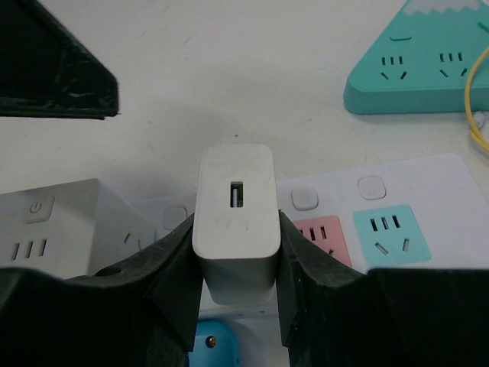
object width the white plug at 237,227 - 3 centimetres
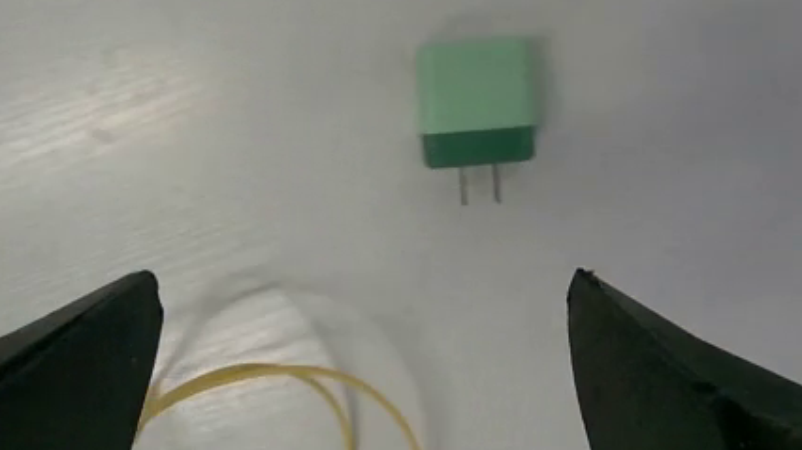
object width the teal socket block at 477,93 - 4 centimetres
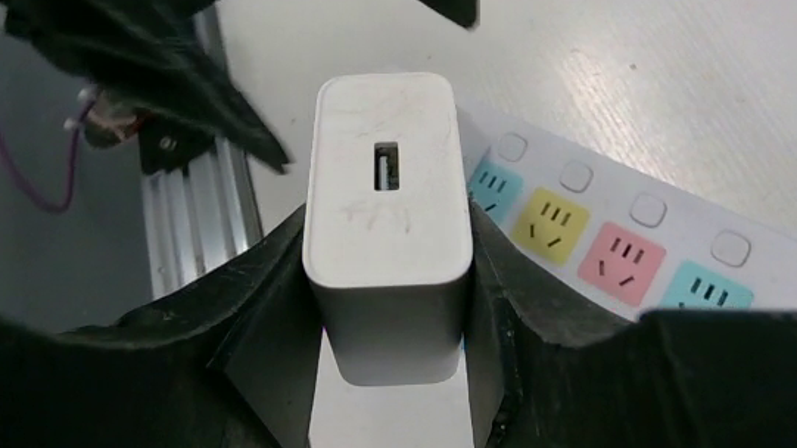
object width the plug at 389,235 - 3 centimetres
